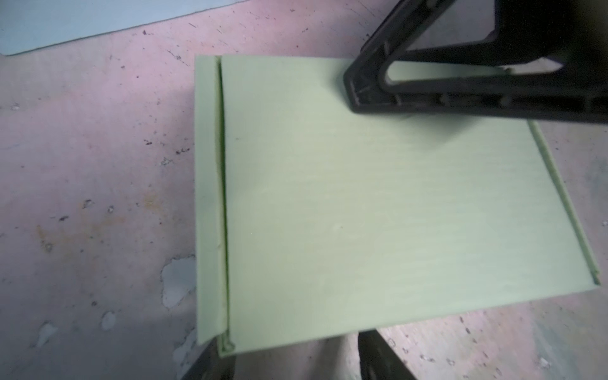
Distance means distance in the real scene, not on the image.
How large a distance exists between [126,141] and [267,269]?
0.109 metres

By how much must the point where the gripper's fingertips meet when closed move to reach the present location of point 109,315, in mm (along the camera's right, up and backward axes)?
(-83, 6, -1)

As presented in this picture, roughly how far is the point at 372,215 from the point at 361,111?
0.042 metres

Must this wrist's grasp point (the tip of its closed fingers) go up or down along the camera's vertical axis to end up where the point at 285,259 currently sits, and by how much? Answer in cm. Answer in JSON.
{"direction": "up", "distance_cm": 3.4}

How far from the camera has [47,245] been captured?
0.099 meters

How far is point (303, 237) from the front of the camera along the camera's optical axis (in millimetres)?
76

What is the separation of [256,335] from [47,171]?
133mm

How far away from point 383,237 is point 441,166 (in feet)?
0.138

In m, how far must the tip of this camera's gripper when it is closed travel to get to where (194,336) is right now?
0.046

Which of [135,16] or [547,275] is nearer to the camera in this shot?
[547,275]

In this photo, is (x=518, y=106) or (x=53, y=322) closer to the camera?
(x=518, y=106)

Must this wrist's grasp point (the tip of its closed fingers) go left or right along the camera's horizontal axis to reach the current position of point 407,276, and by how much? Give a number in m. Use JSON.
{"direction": "right", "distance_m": 0.041}

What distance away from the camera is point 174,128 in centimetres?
12.2

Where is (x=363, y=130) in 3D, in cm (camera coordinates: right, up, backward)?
(2.9, 3.1, -9.2)

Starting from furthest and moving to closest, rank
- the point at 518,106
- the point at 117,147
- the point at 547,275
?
the point at 117,147
the point at 547,275
the point at 518,106

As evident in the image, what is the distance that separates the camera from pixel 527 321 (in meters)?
0.123

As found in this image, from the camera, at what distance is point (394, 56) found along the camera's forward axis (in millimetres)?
72

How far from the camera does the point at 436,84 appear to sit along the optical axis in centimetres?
7.1

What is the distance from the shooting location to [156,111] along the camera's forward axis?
123 mm

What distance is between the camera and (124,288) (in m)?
0.099

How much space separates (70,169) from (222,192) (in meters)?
0.095

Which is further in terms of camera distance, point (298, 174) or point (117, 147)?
point (117, 147)

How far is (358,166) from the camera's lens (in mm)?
88

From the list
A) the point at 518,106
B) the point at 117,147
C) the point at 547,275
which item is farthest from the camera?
the point at 117,147

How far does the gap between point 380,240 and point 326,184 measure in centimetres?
2.8

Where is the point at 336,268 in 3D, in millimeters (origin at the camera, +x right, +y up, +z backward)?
(14, -20, -74)

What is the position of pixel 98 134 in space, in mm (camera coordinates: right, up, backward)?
(-107, 37, -115)
